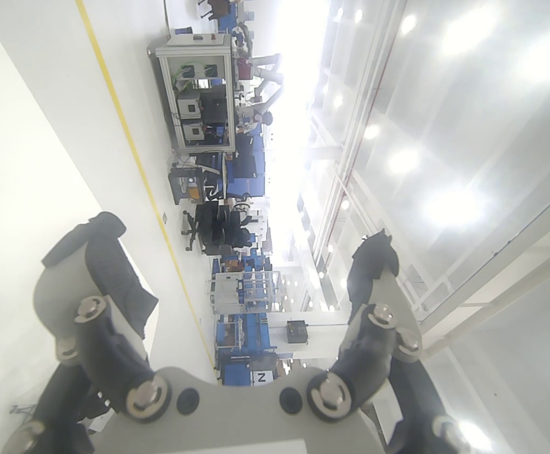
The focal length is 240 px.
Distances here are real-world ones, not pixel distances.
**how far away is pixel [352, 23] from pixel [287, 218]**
around 4.96 metres

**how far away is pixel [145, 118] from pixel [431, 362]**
around 7.16 metres

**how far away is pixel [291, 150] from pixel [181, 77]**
around 4.27 metres

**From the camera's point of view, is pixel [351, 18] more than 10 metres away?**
no

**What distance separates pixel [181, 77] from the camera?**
around 2.79 metres

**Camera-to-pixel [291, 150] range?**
around 6.77 metres

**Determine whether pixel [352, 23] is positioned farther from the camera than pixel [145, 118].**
yes

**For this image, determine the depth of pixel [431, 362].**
around 5.73 metres

